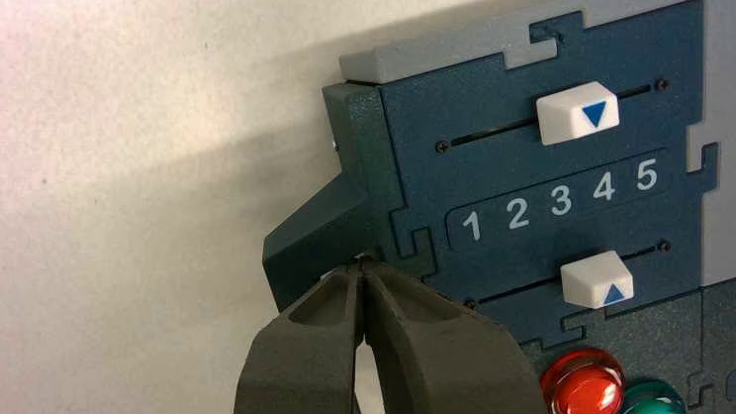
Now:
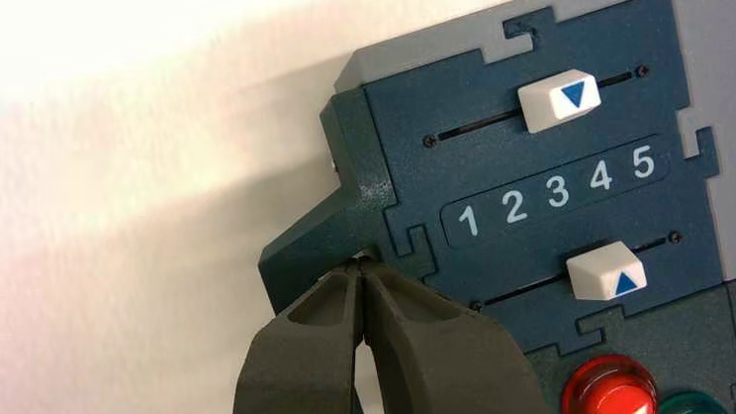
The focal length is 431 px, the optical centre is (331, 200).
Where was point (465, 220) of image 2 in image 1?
moved
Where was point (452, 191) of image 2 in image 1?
moved
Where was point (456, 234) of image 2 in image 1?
moved
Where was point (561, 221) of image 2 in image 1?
moved
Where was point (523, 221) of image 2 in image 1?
moved
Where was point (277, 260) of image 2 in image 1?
moved
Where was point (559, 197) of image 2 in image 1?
moved
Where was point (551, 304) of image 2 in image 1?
moved
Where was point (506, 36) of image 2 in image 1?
moved
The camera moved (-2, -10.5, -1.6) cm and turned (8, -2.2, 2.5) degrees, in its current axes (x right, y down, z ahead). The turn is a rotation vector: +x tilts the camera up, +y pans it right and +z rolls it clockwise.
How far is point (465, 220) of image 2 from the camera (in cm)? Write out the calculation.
In image 1: it moved, so can't triangulate
Depth ≈ 13.3 cm
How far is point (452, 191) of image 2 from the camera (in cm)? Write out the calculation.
In image 1: it moved, so can't triangulate
Depth ≈ 13.1 cm
